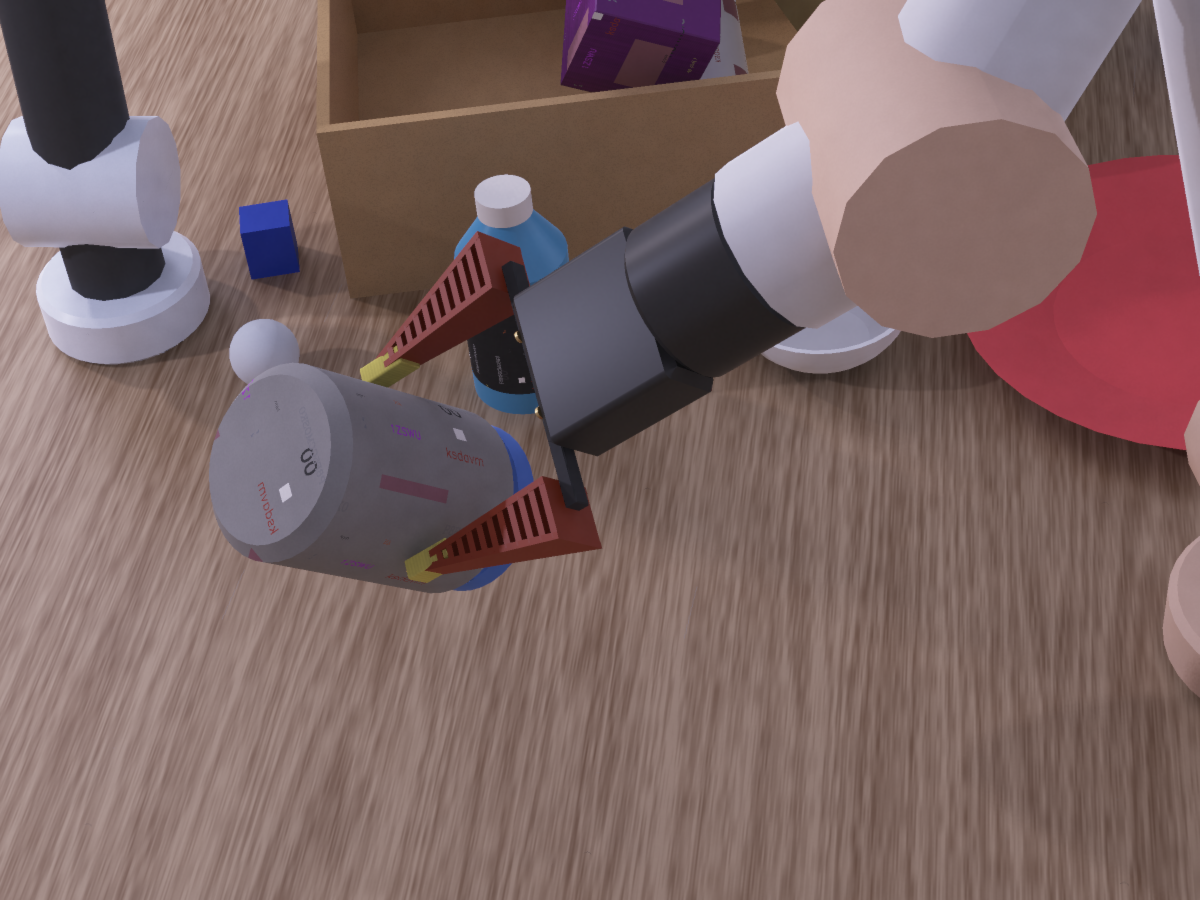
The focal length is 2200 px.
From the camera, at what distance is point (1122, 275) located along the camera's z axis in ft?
4.174

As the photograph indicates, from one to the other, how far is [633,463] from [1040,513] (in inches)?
8.62

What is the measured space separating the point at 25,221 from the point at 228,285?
5.70 inches

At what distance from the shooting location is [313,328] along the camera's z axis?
4.281ft

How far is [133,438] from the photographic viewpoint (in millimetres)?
1246

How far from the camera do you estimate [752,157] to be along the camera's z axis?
787 mm

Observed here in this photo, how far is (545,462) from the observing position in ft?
3.945

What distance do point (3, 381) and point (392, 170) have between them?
0.262 m

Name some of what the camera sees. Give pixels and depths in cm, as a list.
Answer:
- jar [355, 476]: 84.8 cm

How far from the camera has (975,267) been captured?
2.462ft

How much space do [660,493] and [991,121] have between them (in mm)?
494

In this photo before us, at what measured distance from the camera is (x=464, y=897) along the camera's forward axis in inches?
39.18

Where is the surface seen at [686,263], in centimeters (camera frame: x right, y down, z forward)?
(3.1, -6.7, 79.3)

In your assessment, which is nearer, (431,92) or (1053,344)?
(1053,344)

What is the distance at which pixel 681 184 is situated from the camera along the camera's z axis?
4.226ft

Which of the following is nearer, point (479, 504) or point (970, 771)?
point (479, 504)

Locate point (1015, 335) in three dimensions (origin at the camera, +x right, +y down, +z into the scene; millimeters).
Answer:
(232, -64, 1228)

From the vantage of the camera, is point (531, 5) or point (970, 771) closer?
point (970, 771)
